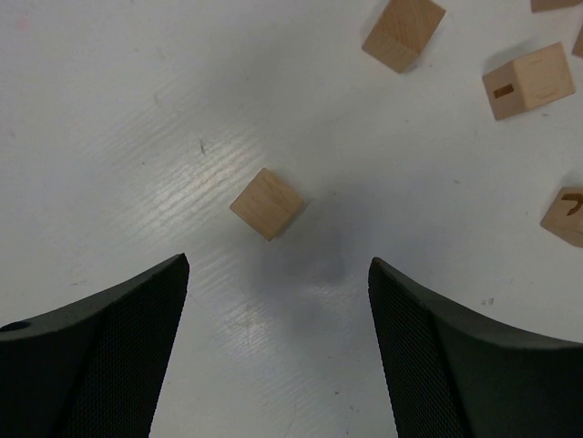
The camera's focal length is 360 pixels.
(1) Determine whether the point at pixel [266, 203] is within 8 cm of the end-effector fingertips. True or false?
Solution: true
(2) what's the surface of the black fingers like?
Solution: they're covered in fine parallel lines or ridges.
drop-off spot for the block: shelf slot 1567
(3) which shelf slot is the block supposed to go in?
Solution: the block should go in shelf slot 1567.
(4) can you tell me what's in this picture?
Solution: several small tan wooden blocks sit on a scuffed whitish surface, with two black gripper fingers reaching in from the bottom.
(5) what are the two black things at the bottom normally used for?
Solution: gripping and picking things up
